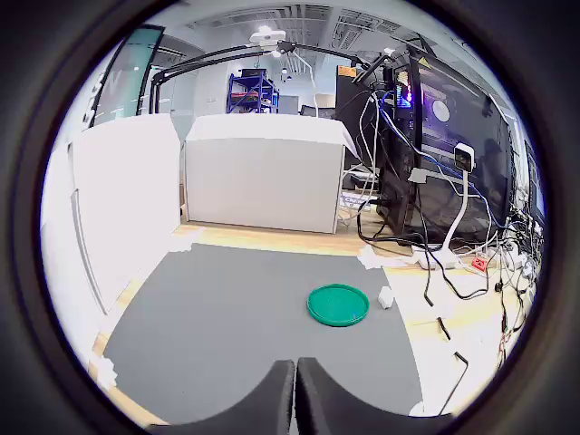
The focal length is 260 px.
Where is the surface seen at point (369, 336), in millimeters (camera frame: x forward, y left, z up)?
(277, -95, -140)

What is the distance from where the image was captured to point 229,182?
0.521 metres

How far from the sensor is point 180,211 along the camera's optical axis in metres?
0.586

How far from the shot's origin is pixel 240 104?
13.980 ft

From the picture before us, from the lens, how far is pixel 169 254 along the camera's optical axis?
425 millimetres

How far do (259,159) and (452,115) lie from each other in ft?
1.495

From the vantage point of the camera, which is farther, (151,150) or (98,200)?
(151,150)

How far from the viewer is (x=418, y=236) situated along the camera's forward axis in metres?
0.508

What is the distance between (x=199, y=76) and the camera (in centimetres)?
375.4

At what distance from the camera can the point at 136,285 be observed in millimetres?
323

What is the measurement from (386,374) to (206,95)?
4904 millimetres

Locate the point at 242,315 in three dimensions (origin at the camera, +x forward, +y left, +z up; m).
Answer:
(0.307, 0.064, -0.117)

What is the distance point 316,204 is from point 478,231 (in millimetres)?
490

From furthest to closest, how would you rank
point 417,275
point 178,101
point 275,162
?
1. point 178,101
2. point 275,162
3. point 417,275

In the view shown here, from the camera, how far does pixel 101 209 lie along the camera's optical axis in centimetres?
23.8

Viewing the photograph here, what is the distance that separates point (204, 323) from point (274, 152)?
34.5cm

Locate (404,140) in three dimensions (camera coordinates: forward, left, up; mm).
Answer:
(447, -228, 171)

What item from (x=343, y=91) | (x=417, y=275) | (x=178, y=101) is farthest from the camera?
(x=178, y=101)

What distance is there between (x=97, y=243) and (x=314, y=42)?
5409 millimetres

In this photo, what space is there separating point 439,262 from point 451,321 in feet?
0.535

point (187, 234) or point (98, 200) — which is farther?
point (187, 234)

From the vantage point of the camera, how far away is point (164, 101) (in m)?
2.980

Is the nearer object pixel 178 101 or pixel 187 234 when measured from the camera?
pixel 187 234
